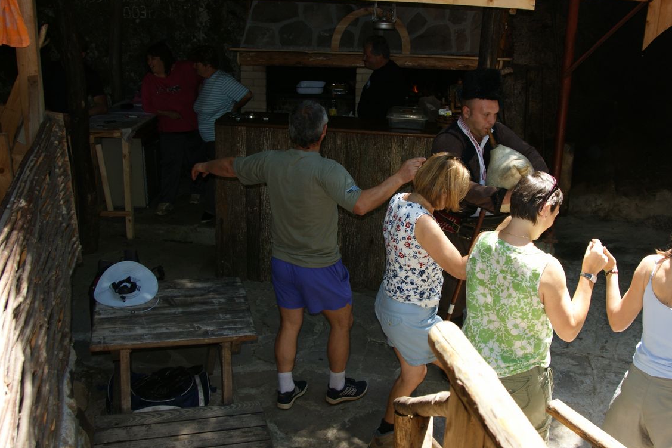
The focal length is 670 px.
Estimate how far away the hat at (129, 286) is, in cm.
368.0
